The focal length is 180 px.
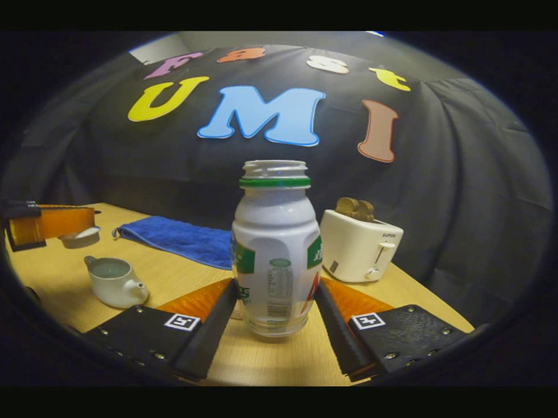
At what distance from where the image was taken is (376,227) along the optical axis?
276mm

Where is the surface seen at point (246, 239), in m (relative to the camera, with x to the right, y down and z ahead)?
(-0.018, 0.019, 0.096)

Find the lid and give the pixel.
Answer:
(79, 236)

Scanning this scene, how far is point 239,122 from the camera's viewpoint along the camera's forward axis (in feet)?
1.450

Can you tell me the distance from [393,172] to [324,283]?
52.8 cm

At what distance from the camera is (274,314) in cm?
10.5

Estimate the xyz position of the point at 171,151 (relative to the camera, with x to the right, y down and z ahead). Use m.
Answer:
(-0.339, -0.221, 0.456)

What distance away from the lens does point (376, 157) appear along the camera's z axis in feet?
1.515

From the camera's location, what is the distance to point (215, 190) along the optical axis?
1.580 ft

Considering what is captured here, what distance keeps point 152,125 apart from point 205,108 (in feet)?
0.733

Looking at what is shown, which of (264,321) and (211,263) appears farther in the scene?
(211,263)

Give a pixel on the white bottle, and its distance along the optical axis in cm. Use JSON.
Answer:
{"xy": [274, 244], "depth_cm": 9.2}

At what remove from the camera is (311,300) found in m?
0.116

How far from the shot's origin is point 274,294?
99mm

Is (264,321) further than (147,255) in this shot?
No

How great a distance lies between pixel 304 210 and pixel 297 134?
0.428 meters

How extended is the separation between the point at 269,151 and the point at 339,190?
0.231 meters

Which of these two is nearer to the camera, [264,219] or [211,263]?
[264,219]

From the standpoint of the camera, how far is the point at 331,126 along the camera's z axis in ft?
1.465

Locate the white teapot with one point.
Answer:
(114, 281)
